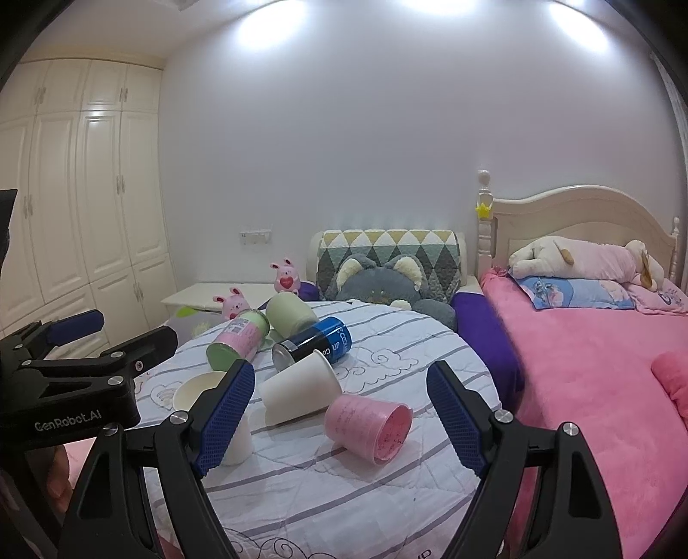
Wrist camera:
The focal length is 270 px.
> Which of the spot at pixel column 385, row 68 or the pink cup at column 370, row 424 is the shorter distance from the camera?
pink cup at column 370, row 424
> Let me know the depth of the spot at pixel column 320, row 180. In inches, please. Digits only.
51.4
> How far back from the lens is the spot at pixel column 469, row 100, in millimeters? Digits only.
917
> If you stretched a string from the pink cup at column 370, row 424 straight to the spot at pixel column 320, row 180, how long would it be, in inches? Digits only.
51.5
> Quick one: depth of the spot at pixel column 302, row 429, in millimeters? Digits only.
280
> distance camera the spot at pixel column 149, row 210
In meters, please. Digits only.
1.611
